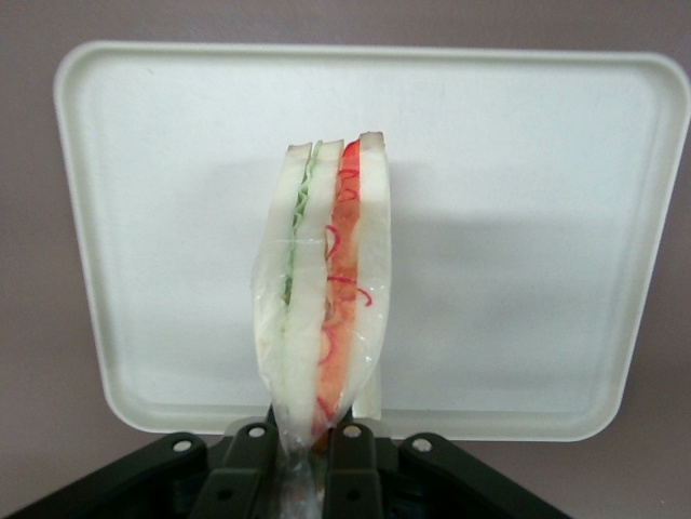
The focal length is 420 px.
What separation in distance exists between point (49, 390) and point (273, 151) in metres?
0.255

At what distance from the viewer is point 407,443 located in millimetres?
111

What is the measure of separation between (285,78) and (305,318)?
0.578 feet

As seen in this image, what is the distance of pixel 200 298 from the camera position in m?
0.296

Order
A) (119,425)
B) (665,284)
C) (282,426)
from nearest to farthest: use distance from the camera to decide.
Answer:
1. (282,426)
2. (665,284)
3. (119,425)

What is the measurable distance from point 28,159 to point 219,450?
261mm

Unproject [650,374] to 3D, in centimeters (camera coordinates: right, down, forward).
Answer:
(22.4, 8.1, 30.9)

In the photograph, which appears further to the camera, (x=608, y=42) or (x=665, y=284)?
(x=665, y=284)

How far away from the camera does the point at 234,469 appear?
9.5 centimetres

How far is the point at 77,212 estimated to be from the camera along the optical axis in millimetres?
275

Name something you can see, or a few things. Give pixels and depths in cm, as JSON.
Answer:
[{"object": "pale triangular sandwich wedge", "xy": [325, 293], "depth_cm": 14.3}]

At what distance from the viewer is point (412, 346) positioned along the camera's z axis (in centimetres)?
30.4

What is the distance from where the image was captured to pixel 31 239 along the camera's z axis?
286 millimetres

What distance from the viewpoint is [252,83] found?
0.254 meters

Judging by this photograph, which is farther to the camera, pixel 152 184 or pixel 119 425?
pixel 119 425

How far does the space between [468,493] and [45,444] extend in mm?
375

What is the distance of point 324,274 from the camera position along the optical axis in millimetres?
147

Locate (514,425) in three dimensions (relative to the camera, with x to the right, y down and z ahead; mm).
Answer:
(128, 123, 321)
